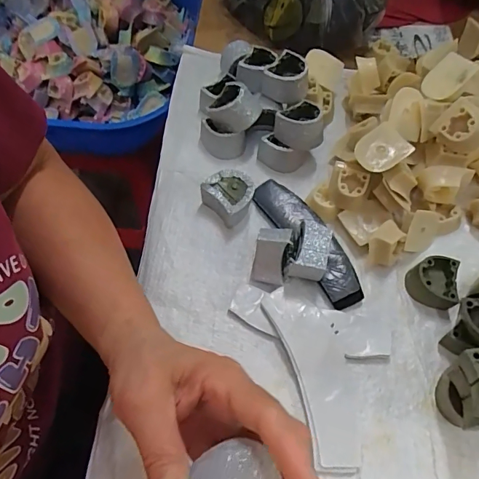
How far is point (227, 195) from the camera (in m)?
0.43
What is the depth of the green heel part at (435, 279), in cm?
41.1
